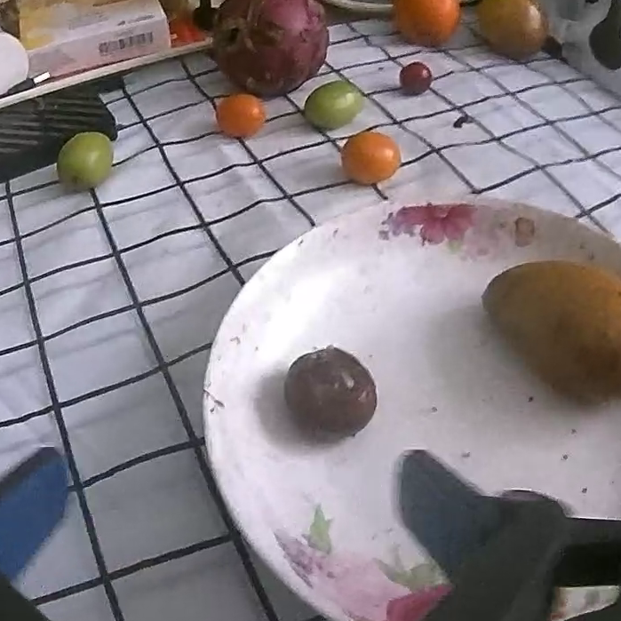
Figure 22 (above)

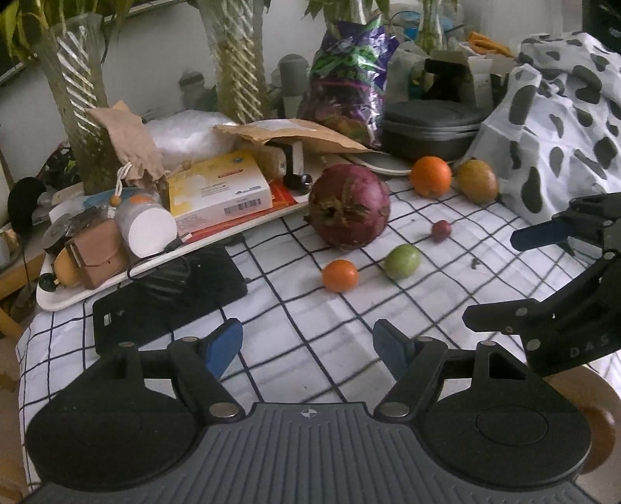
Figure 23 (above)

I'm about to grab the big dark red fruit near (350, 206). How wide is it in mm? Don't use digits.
Seventy-two millimetres.
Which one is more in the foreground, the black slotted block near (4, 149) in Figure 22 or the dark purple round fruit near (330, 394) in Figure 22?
The dark purple round fruit.
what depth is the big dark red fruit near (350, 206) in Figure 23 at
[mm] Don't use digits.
Two hundred twenty-five millimetres.
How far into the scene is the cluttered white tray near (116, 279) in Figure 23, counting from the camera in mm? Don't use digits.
Two hundred thirty-one millimetres.
